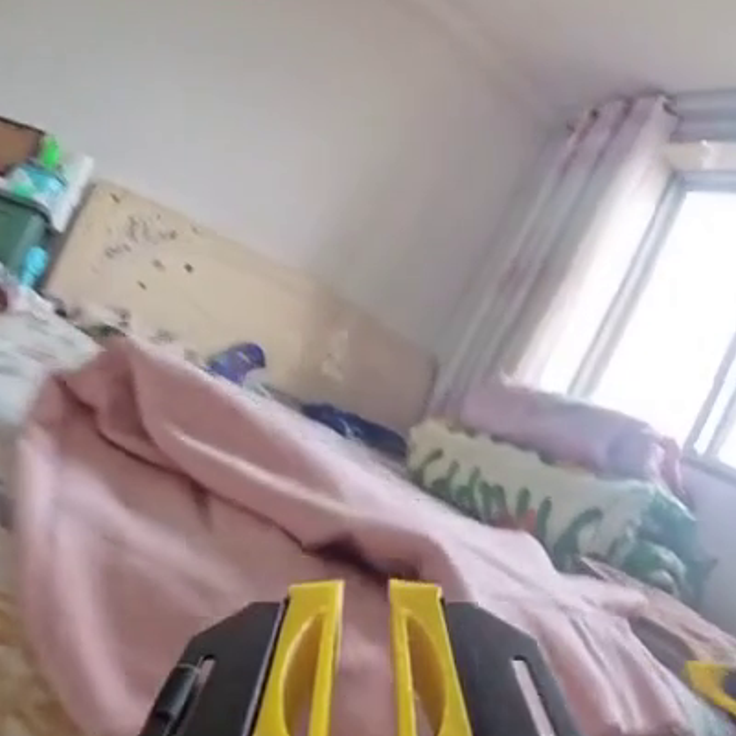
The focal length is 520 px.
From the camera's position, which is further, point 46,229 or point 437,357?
point 437,357

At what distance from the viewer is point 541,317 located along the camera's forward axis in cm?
265.1

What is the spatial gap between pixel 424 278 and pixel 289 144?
3.796ft

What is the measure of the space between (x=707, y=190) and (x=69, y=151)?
3.39 meters

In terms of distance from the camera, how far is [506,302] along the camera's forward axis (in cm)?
295.2

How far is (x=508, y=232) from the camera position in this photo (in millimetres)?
3362

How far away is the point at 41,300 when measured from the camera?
1932 mm

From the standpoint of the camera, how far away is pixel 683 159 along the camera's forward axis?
9.123 feet

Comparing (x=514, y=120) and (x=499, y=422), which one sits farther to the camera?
(x=514, y=120)

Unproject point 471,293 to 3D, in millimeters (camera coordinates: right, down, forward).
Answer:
(658, -503, 3412)

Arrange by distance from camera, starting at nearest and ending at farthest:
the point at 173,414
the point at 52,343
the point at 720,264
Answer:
1. the point at 173,414
2. the point at 52,343
3. the point at 720,264

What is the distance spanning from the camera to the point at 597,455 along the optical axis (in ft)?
5.02

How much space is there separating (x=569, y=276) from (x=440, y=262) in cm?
97.5

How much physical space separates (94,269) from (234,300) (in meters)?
0.73

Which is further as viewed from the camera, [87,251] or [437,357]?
[437,357]

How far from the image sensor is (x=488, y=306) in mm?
3087

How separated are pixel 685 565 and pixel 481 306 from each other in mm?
2027

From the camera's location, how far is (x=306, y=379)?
3009mm

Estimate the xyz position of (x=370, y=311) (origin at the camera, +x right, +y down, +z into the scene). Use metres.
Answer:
(0.016, -0.347, 3.257)

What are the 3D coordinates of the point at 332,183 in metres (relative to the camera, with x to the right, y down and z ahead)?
(-0.201, -1.094, 3.059)

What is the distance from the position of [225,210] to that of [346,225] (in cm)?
70.7

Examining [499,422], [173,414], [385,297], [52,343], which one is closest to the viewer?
[173,414]

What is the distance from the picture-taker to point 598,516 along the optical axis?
128.2cm
